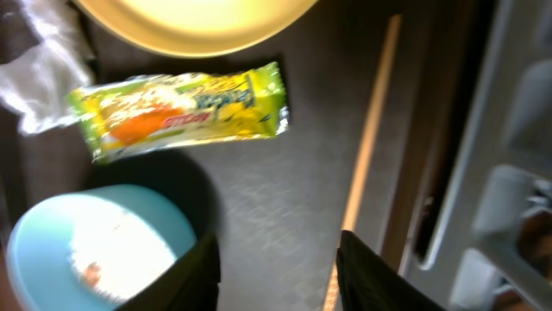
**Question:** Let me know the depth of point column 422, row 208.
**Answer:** That's 17.1 centimeters.

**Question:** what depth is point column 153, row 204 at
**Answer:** It's about 18.5 centimeters away.

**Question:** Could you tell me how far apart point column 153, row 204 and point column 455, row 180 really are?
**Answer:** About 18.0 centimeters.

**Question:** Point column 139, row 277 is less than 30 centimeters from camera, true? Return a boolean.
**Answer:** True

